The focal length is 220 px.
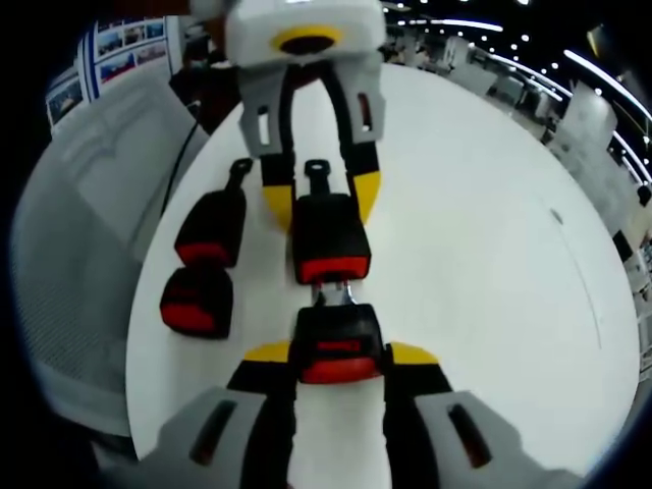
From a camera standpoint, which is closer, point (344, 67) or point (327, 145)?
point (344, 67)

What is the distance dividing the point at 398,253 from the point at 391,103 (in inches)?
16.65

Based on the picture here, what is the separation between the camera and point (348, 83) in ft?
0.337

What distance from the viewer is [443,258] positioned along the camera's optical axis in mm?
171

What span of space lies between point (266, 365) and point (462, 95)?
1178 millimetres

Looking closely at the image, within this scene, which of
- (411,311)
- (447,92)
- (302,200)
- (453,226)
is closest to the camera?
(411,311)

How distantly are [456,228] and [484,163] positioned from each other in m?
0.207

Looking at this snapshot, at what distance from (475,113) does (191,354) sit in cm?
87.6

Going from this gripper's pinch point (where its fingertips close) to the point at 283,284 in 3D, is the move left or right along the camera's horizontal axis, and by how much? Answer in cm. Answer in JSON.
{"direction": "left", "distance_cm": 4.0}

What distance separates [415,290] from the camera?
0.504 ft

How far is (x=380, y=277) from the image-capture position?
6.28 inches

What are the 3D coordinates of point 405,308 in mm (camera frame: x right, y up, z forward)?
(53, -42, 146)

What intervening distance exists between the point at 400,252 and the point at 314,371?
0.115m

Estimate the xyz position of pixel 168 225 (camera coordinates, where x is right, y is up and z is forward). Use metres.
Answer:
(-0.177, 0.026, 0.181)

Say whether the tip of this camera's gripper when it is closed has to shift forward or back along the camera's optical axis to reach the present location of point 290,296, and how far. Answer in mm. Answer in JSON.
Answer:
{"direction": "forward", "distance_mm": 23}

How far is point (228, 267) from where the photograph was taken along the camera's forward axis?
0.155 m

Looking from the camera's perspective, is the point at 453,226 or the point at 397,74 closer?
the point at 453,226

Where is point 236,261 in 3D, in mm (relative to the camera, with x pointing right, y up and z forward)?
(-77, -9, 160)

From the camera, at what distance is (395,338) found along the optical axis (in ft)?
0.437

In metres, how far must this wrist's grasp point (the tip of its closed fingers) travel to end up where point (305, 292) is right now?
0.047

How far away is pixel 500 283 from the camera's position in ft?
0.516

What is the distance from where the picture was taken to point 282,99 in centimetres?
10.7

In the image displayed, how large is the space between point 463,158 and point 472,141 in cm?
11.9

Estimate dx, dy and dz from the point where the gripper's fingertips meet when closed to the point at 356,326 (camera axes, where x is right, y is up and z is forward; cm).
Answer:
(0.9, 1.9, -1.0)

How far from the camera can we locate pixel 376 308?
14.5 cm

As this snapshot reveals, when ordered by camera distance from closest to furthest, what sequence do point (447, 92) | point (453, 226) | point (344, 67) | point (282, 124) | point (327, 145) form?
point (344, 67) → point (282, 124) → point (453, 226) → point (327, 145) → point (447, 92)

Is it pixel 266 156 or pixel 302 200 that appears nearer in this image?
pixel 266 156
